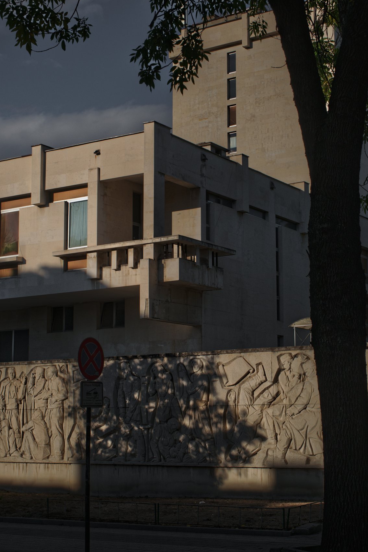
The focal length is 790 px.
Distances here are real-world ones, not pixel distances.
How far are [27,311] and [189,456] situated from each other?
15771mm

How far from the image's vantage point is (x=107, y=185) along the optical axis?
30.1 metres

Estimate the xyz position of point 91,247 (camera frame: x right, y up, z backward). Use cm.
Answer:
(-340, 106, -2884)

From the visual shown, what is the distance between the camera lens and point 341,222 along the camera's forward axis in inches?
352

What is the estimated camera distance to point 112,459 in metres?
20.9

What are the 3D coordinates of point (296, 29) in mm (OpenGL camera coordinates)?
(1388, 3024, -9593)

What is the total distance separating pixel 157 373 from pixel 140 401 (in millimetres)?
887

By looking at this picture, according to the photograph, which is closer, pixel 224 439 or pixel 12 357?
pixel 224 439

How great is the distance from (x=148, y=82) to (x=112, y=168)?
17.9m

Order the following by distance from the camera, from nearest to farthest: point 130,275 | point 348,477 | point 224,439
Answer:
point 348,477 < point 224,439 < point 130,275

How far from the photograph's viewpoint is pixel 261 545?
11.9m

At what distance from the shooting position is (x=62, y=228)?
99.7ft

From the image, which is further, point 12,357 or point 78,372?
point 12,357

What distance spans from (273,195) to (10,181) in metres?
11.2

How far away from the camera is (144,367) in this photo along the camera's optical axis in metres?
20.6

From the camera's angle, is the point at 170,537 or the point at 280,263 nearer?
the point at 170,537

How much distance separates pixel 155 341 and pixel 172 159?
6.92m

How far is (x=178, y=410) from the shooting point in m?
19.9

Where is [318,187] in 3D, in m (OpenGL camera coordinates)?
(1.57, 1.03, -9.14)

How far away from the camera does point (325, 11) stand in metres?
12.6

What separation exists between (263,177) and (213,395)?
16288 mm

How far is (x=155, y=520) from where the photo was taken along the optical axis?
48.4ft

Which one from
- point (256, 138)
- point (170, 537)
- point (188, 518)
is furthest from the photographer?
point (256, 138)
